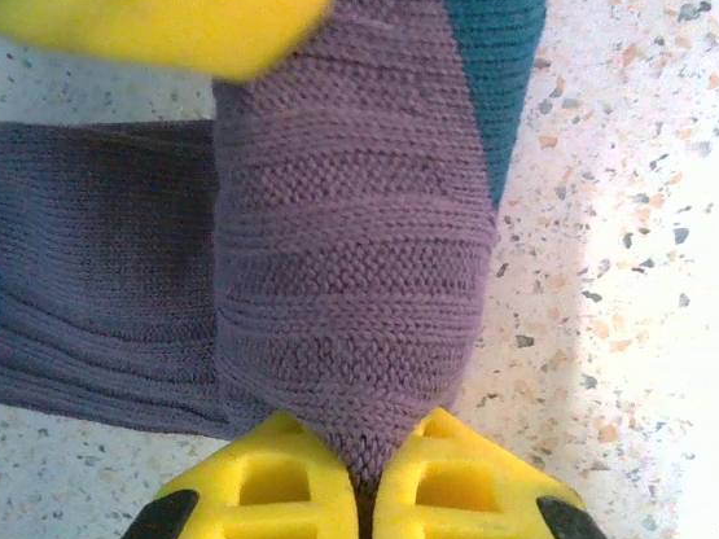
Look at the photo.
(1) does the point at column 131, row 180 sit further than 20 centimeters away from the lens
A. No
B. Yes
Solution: A
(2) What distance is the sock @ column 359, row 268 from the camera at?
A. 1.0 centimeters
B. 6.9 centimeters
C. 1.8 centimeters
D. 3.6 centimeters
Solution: B
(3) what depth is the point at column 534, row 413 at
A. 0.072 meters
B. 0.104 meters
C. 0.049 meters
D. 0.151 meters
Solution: B
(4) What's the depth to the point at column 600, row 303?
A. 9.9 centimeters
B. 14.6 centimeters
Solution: A
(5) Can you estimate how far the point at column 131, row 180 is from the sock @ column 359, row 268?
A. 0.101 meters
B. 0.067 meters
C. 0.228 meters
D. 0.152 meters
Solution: B
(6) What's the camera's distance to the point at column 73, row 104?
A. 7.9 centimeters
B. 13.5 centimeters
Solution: B
